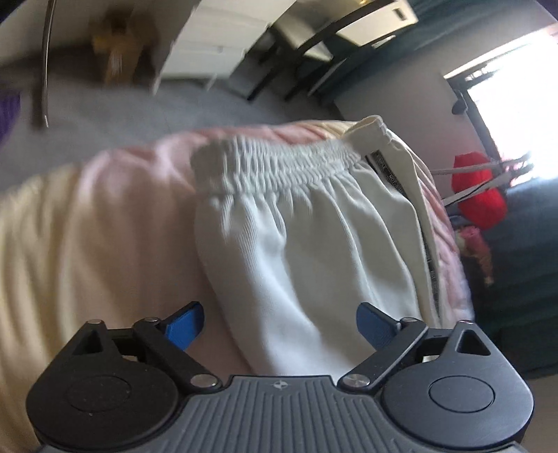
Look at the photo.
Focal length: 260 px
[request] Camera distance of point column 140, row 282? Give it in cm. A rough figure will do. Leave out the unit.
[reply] 16
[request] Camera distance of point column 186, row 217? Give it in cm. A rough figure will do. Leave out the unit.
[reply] 19
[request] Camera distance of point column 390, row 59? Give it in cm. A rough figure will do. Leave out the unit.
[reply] 127
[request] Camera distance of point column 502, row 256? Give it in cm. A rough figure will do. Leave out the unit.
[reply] 118
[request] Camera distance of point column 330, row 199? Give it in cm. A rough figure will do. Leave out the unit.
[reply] 23
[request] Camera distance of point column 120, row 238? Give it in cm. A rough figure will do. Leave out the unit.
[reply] 16
